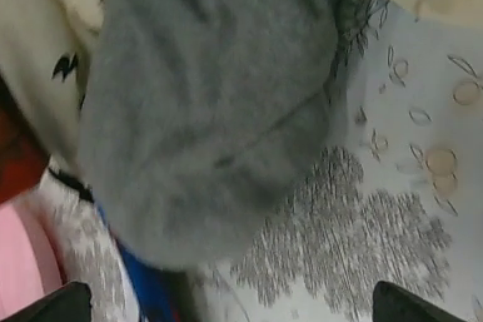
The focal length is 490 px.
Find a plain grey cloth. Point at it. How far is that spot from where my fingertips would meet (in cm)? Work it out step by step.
Where the fingertips would meet: pixel (231, 298), depth ≈ 14.9 cm
Plain grey cloth: pixel (205, 122), depth ≈ 18.6 cm
Ahead = object depth - fingertip depth = 18.6 - 14.9 = 3.7 cm
Right of the fingertips ≈ -1.0 cm
Down from the fingertips ≈ -6.2 cm
Total distance = sqrt(ahead^2 + right^2 + down^2) = sqrt(3.7^2 + (-1.0)^2 + (-6.2)^2) = 7.3 cm
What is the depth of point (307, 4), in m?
0.161
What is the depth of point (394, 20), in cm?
17.9
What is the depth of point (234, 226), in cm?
20.2
